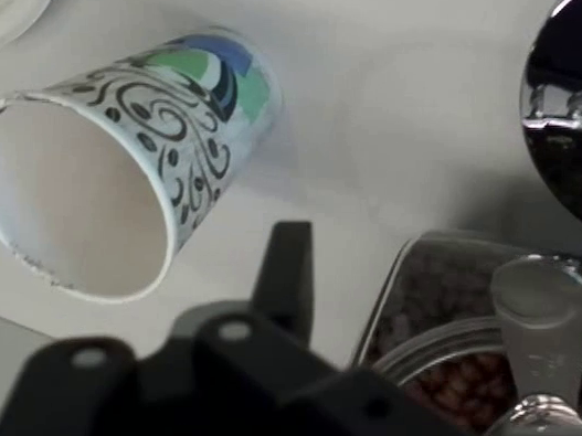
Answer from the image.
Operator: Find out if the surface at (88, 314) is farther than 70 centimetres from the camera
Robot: No
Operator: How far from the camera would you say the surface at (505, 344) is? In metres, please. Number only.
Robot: 0.24
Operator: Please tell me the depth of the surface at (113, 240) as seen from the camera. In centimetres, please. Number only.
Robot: 34
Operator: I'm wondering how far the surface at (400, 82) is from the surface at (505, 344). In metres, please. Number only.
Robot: 0.14
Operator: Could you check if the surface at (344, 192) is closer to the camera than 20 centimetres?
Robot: No
